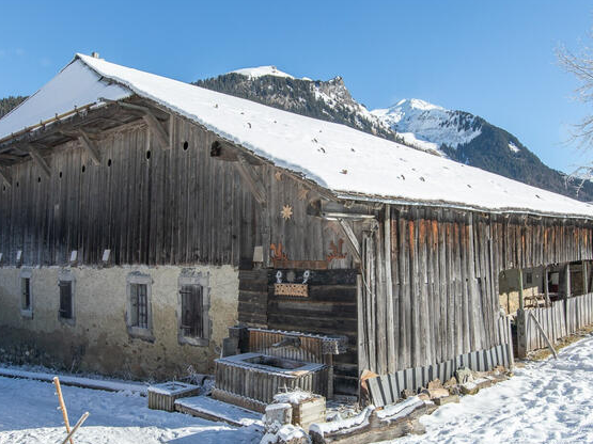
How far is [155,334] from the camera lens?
457 inches

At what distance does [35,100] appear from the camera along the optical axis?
54.6 feet

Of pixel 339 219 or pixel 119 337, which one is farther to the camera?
pixel 119 337

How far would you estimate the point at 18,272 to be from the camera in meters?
16.2

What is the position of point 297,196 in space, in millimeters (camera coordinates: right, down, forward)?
(23, -431, 8920)

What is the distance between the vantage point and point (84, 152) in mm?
14276

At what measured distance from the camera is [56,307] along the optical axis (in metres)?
14.6

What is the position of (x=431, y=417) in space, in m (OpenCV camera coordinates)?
(2.14, 3.11, 7.79)

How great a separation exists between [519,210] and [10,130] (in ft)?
45.3

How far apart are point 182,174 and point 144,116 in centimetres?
150

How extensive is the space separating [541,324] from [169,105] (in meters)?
10.7

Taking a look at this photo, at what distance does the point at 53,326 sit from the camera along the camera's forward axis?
14530mm

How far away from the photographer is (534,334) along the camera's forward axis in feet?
42.3

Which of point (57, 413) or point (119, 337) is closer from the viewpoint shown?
point (57, 413)

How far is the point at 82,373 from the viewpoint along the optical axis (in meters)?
13.4

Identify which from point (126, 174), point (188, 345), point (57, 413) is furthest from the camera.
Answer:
point (126, 174)

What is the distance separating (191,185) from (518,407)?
7.79 m

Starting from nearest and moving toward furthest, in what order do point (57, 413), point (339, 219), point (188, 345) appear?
point (339, 219), point (57, 413), point (188, 345)

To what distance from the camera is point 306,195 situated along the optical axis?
28.5ft

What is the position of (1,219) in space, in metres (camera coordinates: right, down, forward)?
(-9.87, -0.06, 17.28)

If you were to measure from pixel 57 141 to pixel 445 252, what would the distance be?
441 inches

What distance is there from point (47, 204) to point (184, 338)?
24.3 feet

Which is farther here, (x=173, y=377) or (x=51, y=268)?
(x=51, y=268)
